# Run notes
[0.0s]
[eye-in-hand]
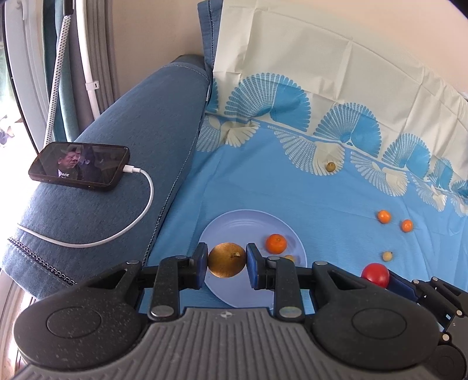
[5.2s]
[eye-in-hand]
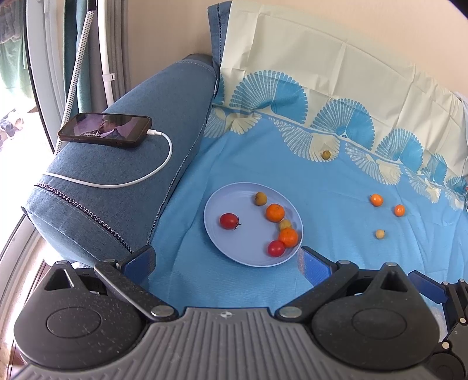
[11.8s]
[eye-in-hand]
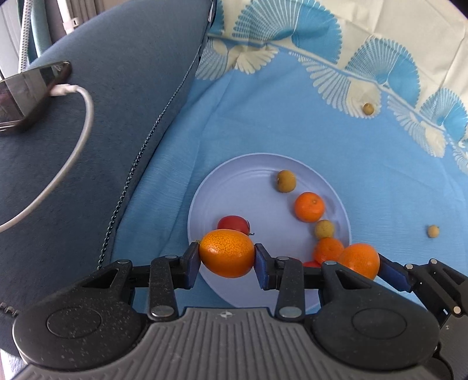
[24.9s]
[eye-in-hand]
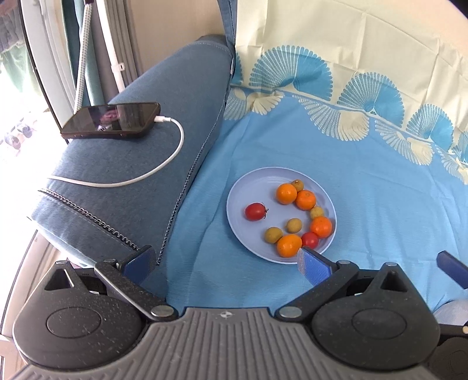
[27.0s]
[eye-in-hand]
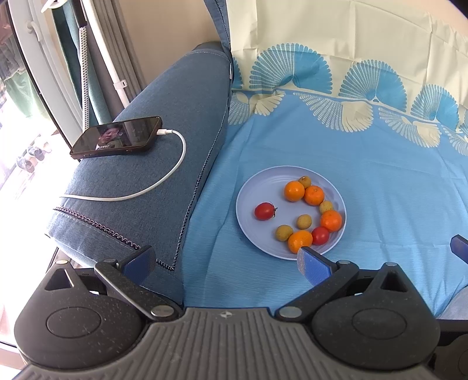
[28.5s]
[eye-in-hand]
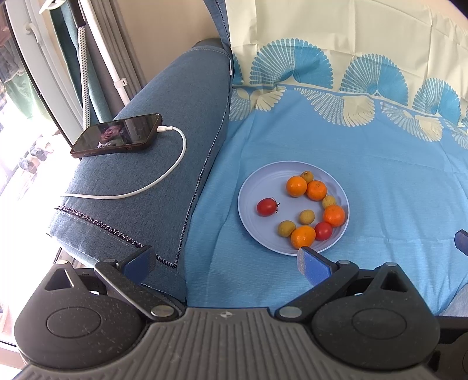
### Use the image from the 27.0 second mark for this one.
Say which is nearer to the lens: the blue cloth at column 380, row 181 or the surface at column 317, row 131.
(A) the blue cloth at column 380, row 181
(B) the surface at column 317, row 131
(A) the blue cloth at column 380, row 181

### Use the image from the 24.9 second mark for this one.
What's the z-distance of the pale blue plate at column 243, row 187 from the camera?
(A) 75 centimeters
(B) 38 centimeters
(B) 38 centimeters

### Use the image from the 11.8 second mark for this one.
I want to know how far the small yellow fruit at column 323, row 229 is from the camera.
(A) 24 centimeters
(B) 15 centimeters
(A) 24 centimeters

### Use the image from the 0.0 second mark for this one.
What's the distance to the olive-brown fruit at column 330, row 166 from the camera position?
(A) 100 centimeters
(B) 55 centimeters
(B) 55 centimeters

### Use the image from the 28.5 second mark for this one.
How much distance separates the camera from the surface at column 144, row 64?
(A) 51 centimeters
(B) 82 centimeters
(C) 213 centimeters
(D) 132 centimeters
(B) 82 centimeters

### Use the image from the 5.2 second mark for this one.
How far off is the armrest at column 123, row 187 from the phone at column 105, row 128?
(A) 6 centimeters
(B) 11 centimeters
(B) 11 centimeters

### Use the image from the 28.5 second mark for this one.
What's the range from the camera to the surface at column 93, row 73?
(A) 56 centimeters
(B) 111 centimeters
(A) 56 centimeters

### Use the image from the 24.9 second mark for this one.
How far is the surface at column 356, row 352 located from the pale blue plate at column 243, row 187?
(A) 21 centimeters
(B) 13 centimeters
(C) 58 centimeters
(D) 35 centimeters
(D) 35 centimeters

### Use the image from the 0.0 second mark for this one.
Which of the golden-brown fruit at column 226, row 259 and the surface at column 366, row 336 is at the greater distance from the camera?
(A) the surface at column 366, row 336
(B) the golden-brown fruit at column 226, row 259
(B) the golden-brown fruit at column 226, row 259

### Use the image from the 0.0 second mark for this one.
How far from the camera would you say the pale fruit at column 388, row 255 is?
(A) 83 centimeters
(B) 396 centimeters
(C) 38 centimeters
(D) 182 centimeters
(C) 38 centimeters

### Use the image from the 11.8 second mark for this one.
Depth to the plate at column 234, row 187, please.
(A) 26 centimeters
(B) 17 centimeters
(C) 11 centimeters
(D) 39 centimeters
(A) 26 centimeters

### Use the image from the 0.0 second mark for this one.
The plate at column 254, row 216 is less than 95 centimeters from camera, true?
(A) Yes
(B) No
(A) Yes

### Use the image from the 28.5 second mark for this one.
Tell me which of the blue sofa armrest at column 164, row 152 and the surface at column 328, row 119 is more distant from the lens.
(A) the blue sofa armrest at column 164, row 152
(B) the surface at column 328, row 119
(B) the surface at column 328, row 119

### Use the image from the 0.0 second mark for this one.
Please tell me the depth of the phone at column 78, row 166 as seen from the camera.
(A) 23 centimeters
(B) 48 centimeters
(A) 23 centimeters

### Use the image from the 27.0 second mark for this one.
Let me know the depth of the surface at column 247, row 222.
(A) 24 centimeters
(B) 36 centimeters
(B) 36 centimeters

